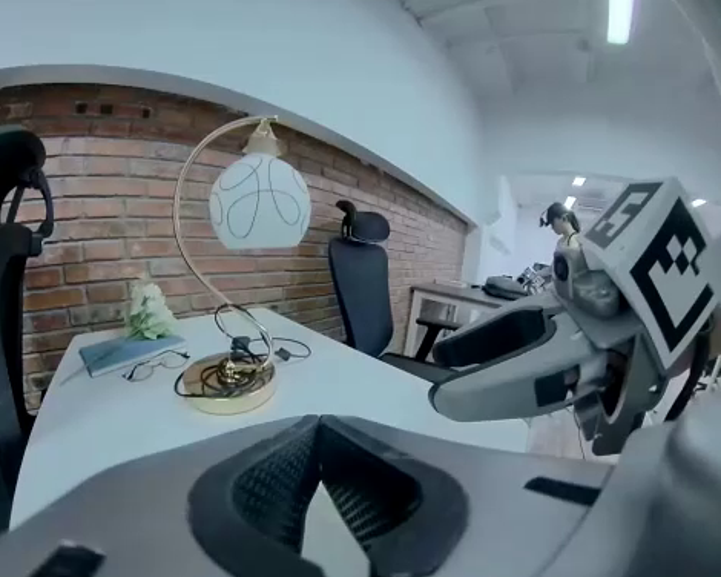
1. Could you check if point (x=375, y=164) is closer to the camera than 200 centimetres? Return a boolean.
true
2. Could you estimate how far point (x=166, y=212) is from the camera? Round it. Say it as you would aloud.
fifty-two centimetres
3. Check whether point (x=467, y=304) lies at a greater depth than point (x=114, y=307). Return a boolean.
true
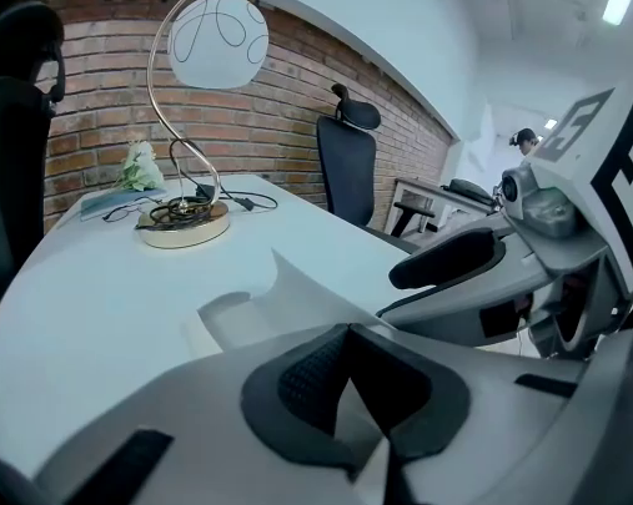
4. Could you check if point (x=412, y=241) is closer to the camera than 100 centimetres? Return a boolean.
false
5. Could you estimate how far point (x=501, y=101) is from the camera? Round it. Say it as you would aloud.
one hundred twenty-six centimetres
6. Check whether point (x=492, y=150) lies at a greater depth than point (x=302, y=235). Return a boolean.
true
